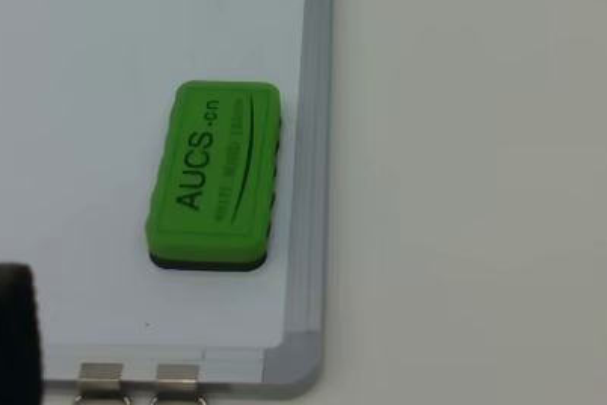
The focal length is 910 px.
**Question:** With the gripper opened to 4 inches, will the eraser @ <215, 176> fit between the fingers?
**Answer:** yes

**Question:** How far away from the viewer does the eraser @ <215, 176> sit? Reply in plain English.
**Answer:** The eraser @ <215, 176> lies at roughly 17.6 inches from the camera.

